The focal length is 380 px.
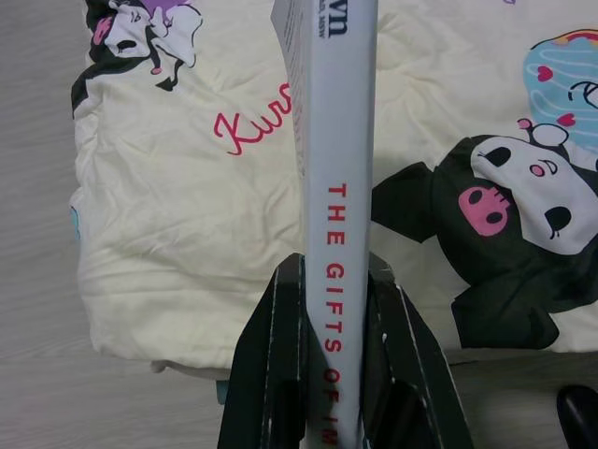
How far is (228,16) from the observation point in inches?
15.35

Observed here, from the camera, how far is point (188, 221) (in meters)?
0.321

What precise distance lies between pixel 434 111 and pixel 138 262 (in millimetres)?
291

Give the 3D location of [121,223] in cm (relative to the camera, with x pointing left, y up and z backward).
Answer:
(16.5, 1.0, -34.5)

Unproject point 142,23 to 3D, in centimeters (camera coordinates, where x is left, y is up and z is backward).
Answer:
(17.3, 22.6, -40.3)

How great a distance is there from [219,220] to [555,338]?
10.72 inches

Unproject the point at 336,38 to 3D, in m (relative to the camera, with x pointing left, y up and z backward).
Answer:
(-0.006, 0.035, -0.068)

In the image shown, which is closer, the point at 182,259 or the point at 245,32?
the point at 182,259

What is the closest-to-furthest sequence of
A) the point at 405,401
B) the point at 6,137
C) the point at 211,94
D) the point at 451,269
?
1. the point at 405,401
2. the point at 451,269
3. the point at 211,94
4. the point at 6,137

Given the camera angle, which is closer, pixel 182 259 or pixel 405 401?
pixel 405 401

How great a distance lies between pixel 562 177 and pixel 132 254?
1.178ft

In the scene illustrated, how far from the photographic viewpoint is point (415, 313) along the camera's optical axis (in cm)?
7.4

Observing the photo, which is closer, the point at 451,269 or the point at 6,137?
the point at 451,269

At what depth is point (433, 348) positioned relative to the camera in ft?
0.223

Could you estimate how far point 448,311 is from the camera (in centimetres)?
29.5

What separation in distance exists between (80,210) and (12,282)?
2.080 feet

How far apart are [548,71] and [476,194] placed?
12.5cm

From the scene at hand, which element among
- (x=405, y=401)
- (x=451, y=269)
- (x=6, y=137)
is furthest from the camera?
(x=6, y=137)

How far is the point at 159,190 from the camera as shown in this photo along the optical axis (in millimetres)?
336

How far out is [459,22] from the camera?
1.146ft

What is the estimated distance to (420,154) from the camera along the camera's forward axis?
315 mm

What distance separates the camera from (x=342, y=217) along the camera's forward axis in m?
0.071

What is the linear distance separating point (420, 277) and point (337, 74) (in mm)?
255
